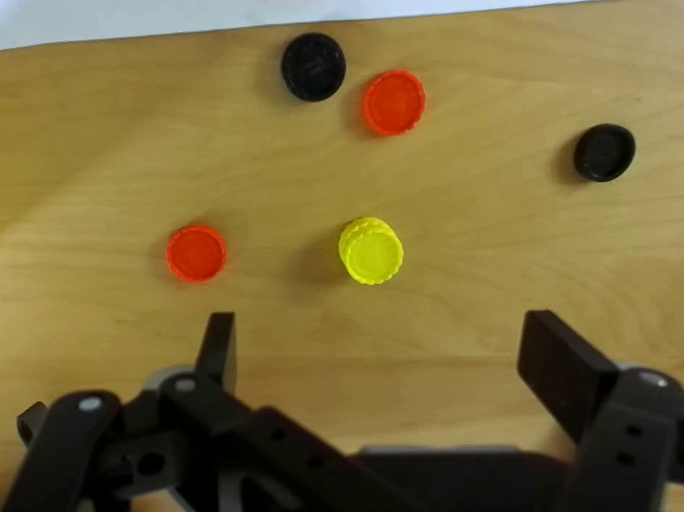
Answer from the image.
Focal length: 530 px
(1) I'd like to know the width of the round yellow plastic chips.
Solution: about 33 millimeters
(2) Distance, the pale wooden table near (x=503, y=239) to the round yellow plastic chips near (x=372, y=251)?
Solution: about 86 millimeters
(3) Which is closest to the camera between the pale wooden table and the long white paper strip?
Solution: the long white paper strip
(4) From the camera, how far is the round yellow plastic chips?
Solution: about 290 millimeters
